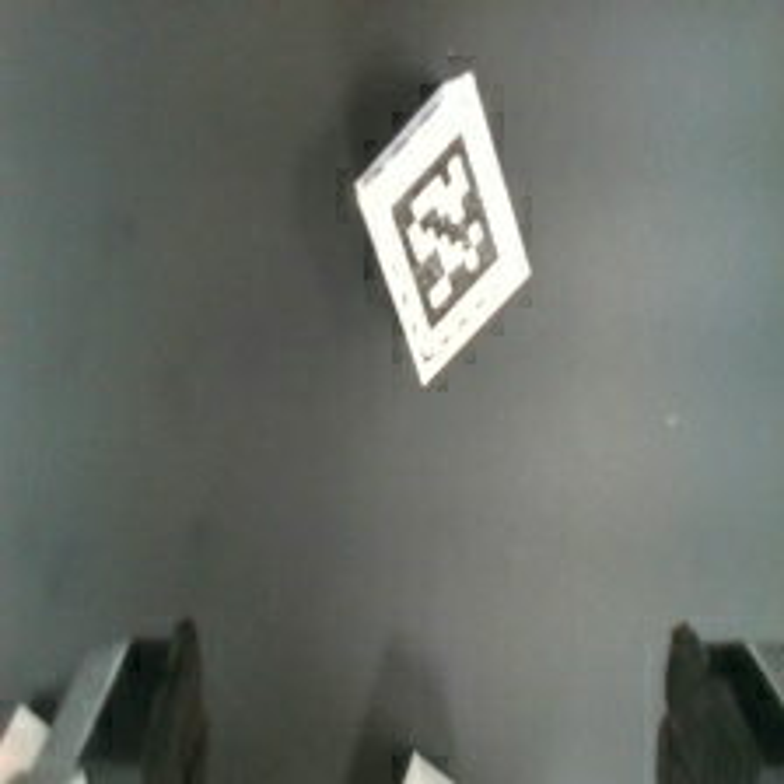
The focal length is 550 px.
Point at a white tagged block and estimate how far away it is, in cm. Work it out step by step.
Position in the image: (435, 208)
Endpoints: (377, 250), (507, 210)
Span in pixels = sqrt((507 - 377)**2 + (250 - 210)**2) = 136 px
True span ~ 3.2 cm
Depth = focal length * true span / span in pixels = 550 * 3.2 / 136 = 12.9 cm
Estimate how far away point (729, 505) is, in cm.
18.6
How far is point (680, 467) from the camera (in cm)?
18.2
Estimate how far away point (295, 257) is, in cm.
15.9
